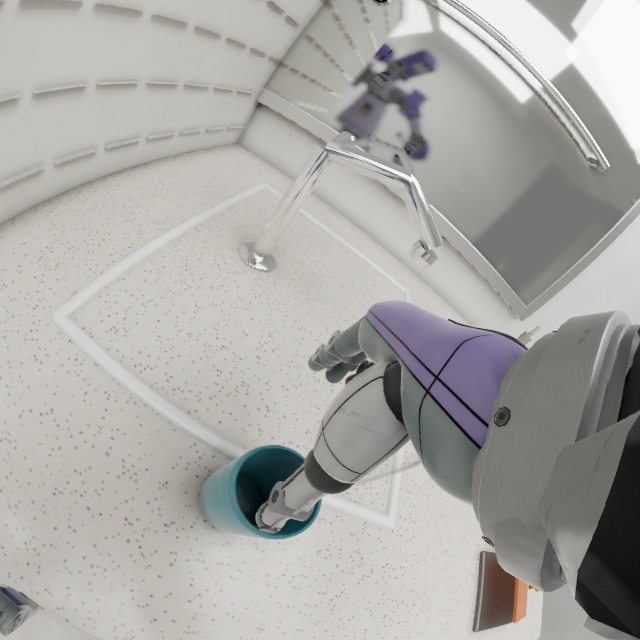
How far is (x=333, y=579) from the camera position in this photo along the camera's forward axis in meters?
0.198

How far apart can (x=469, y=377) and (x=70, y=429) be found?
264 millimetres

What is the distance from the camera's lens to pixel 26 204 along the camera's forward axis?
0.209 metres

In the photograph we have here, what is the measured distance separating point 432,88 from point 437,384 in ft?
2.278

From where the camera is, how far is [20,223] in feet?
0.670

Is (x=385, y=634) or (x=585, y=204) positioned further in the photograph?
(x=585, y=204)

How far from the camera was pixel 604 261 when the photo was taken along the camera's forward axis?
0.560 metres

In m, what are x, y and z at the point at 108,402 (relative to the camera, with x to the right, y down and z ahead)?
(-0.179, 0.070, 0.194)

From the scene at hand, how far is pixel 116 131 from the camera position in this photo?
284 mm

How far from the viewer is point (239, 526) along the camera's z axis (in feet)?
0.446

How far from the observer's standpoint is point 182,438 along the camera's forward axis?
217 millimetres

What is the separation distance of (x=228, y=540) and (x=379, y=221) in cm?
73.0

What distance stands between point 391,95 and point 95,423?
750 millimetres

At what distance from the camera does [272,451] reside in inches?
7.01

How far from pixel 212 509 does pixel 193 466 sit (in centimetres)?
5.5

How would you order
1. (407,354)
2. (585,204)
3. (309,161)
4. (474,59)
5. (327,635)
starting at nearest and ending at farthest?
1. (407,354)
2. (327,635)
3. (309,161)
4. (474,59)
5. (585,204)

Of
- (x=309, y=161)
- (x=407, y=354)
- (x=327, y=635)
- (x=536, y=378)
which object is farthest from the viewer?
(x=309, y=161)

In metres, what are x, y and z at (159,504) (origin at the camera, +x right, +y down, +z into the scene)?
(-0.125, 0.144, 0.171)

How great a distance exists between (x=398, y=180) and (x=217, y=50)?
15.45 inches

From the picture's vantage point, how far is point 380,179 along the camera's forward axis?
312mm

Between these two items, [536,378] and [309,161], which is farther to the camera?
[309,161]

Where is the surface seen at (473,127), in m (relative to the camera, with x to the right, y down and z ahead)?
(0.346, -0.434, 0.490)

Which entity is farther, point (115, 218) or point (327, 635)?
point (115, 218)
